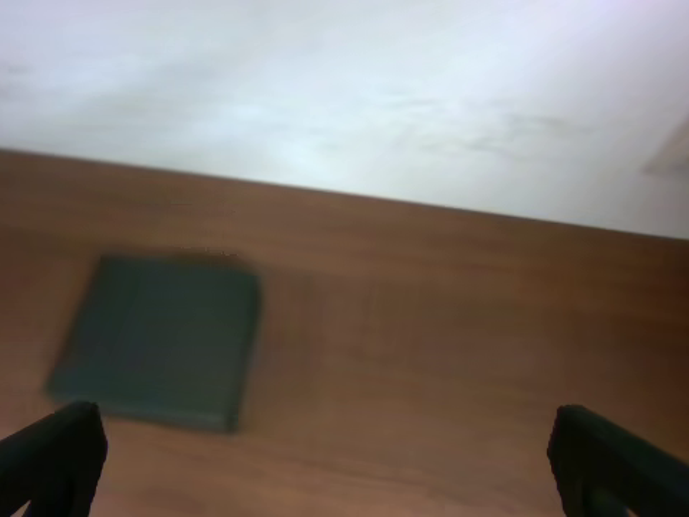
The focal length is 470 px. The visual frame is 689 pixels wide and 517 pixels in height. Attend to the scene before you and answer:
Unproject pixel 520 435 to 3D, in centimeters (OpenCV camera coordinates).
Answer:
(21.2, 21.5, 57.1)

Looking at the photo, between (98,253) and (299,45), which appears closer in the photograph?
(299,45)

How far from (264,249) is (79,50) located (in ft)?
1.160

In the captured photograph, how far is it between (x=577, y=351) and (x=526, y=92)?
0.344 meters

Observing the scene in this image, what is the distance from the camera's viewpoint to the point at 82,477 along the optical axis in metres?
0.085

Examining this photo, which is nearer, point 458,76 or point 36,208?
point 458,76

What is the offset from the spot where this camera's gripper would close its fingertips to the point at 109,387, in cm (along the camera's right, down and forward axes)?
(-24.8, 10.3, 39.3)

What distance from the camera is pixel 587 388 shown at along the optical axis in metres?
0.608

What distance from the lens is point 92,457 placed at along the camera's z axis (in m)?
0.089

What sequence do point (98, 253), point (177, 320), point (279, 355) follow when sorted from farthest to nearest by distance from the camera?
1. point (98, 253)
2. point (279, 355)
3. point (177, 320)

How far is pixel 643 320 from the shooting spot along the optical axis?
0.664m

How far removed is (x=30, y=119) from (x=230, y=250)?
1.240 ft

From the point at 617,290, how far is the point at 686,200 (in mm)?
155

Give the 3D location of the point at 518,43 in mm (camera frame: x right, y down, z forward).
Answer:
(186, -229, 501)

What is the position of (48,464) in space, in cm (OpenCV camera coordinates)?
(-4.9, 3.4, 7.4)

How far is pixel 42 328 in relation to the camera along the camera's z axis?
0.604 m

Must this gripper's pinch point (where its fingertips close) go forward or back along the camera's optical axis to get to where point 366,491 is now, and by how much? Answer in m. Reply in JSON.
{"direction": "forward", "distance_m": 0.434}

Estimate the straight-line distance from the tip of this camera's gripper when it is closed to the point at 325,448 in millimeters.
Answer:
493

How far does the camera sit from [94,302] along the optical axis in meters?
0.538

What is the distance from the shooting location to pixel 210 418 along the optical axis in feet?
1.577

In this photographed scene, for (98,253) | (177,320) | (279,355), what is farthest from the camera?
(98,253)

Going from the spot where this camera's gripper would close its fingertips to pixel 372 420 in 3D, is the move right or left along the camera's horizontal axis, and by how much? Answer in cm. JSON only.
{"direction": "right", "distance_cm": 3.8}

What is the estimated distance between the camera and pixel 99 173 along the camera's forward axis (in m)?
0.749

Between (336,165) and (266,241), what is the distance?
155 millimetres

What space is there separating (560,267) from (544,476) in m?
0.297

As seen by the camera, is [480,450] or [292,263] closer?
[480,450]

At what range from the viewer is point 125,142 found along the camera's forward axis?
71.4 centimetres
